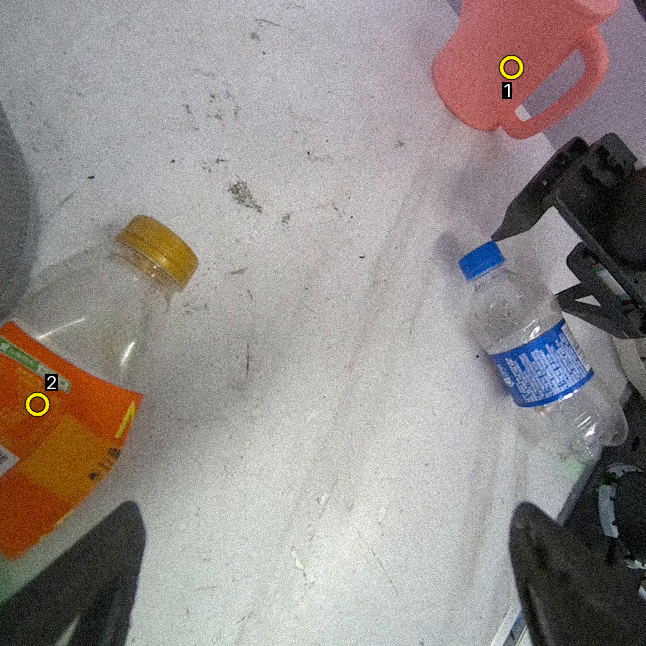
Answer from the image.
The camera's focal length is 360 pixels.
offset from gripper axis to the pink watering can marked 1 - Right 6.3 inches / up 5.0 inches
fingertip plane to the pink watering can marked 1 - 12.1 inches
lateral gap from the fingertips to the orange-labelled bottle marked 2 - Left 5.2 inches
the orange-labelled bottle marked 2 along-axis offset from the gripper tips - 2.8 inches
